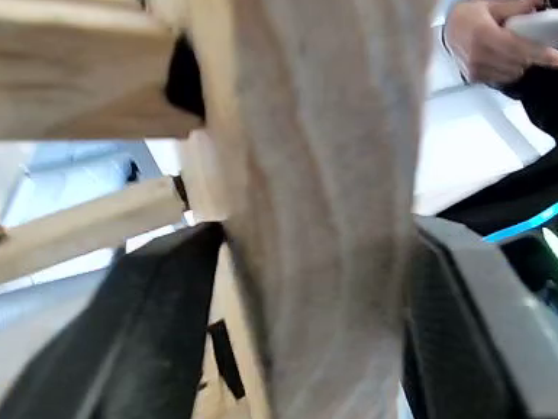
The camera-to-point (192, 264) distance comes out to 0.077 m.
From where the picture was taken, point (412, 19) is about 0.069 m away.
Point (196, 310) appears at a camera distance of 0.079 m.
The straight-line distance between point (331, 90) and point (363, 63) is 0.007 m.
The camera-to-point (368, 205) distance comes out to 0.079 m.
